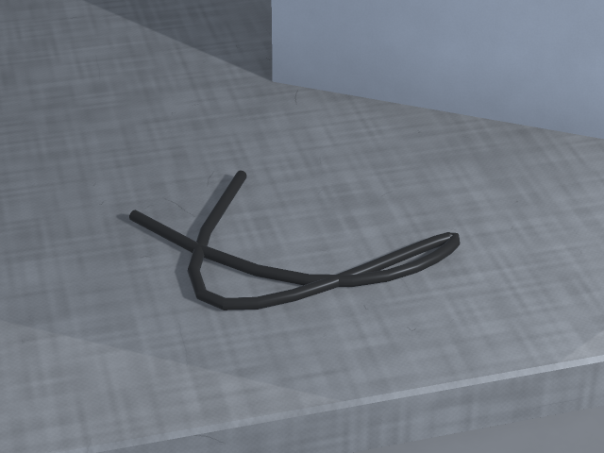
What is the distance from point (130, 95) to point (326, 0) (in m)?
0.12

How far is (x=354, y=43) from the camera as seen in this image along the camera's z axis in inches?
30.46

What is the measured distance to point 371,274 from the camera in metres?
0.64

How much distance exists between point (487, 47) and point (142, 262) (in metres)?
0.23

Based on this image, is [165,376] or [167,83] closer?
[165,376]

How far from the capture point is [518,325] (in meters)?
0.62

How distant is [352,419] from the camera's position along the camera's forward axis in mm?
584

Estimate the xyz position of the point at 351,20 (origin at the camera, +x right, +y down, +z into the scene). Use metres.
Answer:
(0.027, -0.113, 0.766)

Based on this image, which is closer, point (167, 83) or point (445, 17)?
point (445, 17)

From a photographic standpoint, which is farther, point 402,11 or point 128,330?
point 402,11

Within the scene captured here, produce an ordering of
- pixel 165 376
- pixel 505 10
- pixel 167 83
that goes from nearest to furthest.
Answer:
pixel 165 376
pixel 505 10
pixel 167 83

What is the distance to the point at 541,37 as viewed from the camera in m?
0.73

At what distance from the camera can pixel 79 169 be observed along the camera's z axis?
72.8 centimetres

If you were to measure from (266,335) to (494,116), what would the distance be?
8.78 inches

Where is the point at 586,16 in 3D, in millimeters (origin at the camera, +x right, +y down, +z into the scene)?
(146, -108, 719)

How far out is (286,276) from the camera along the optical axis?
64.4cm

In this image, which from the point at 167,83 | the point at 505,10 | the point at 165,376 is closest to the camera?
the point at 165,376

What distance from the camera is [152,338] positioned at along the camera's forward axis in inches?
24.16

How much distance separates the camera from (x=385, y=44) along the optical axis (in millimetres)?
767

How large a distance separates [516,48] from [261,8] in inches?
8.00

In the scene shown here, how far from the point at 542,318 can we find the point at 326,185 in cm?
14.5

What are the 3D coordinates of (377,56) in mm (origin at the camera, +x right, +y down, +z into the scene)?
(42, -94, 773)

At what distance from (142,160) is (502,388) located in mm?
241
